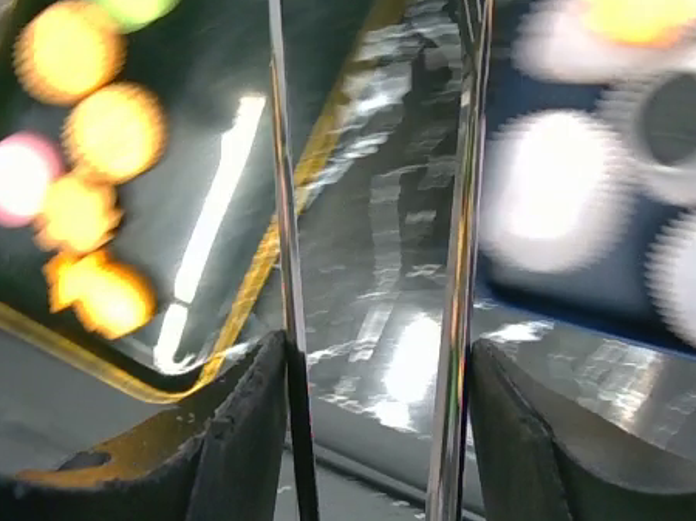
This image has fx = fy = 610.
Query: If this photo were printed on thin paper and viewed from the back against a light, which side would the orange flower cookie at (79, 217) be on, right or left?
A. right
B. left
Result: A.
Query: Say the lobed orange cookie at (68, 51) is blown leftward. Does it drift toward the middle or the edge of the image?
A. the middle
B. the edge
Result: B.
